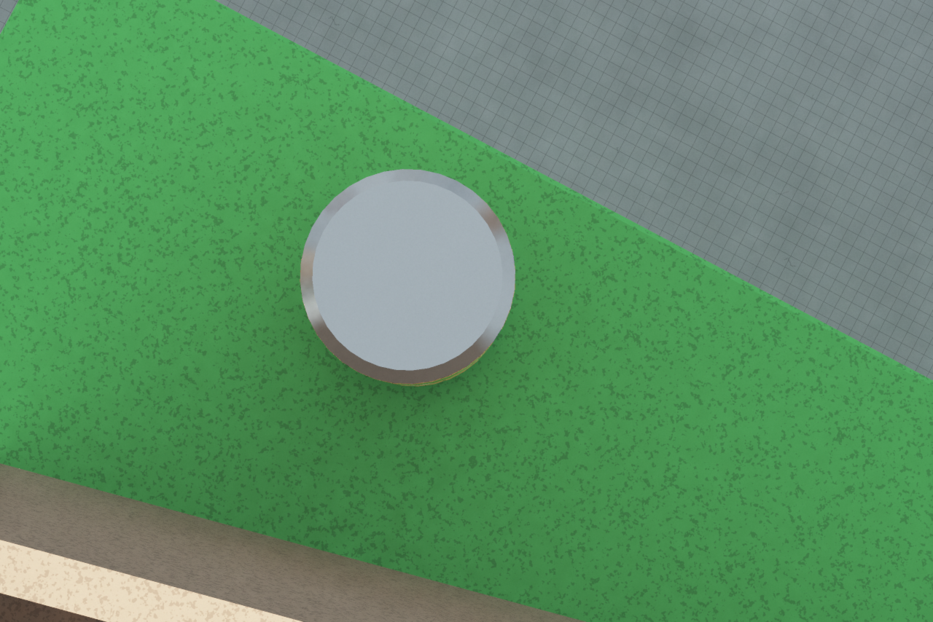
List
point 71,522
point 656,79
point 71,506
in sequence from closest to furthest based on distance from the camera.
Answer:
point 71,522, point 71,506, point 656,79

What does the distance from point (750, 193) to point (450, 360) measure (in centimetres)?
80.7

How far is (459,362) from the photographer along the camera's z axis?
0.636 metres

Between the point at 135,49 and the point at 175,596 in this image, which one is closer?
the point at 175,596

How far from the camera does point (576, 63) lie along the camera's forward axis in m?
1.414

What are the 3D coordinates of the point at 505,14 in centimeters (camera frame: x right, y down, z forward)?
(2.6, -20.1, 141.5)

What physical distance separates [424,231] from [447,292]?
20mm

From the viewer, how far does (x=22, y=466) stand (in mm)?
753

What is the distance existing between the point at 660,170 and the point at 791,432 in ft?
2.199

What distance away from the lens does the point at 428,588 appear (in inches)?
28.30

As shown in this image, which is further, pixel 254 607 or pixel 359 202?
pixel 359 202

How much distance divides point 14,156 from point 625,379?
0.775 ft

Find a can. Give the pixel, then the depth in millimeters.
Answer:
[407, 277], 635 millimeters

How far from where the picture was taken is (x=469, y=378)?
756 mm

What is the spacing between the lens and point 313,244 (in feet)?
2.090

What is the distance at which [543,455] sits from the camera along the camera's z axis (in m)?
0.755

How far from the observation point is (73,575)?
533 mm

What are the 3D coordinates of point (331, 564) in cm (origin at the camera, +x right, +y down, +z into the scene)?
(-4.6, 8.6, 71.0)
